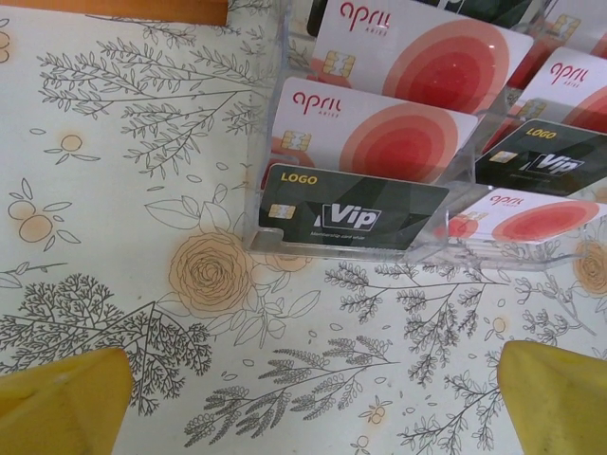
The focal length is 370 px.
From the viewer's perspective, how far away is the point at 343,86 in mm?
148

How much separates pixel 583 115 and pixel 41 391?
0.23 m

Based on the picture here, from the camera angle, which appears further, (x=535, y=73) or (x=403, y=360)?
(x=403, y=360)

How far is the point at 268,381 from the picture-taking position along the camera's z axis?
17.7 centimetres

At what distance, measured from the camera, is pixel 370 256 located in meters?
0.20

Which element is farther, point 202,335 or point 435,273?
point 435,273

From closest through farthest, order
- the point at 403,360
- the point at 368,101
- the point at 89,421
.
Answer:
the point at 89,421, the point at 368,101, the point at 403,360

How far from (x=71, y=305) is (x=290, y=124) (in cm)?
12.2

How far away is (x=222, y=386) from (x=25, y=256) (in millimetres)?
103

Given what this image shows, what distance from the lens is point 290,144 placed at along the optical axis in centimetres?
15.3

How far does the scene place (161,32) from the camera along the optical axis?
0.643ft

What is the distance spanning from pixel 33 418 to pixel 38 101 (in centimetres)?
16.1

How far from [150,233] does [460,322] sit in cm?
17.7

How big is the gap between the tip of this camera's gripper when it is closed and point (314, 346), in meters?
0.10

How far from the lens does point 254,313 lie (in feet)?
0.59

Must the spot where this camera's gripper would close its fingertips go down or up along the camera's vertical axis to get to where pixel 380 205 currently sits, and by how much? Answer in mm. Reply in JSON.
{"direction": "up", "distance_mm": 45}

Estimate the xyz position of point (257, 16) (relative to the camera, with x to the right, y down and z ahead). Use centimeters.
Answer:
(-2.9, -12.5, 21.6)

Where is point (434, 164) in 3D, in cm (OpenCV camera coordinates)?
(6.0, -3.0, 17.2)

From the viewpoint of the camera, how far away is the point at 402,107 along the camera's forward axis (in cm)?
14.7

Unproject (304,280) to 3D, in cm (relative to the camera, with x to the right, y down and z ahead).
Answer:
(-0.1, 2.7, 19.2)

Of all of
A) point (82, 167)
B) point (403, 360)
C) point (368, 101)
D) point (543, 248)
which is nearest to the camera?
point (368, 101)

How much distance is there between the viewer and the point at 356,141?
15.7 cm

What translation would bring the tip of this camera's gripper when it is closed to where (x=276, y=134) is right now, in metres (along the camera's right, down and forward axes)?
(-0.014, -0.072, 0.055)

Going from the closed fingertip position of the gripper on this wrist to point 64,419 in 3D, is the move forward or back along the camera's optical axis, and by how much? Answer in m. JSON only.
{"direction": "back", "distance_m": 0.022}

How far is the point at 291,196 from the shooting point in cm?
16.1

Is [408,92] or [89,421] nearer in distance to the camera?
[89,421]

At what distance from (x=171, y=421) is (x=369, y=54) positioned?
0.570ft
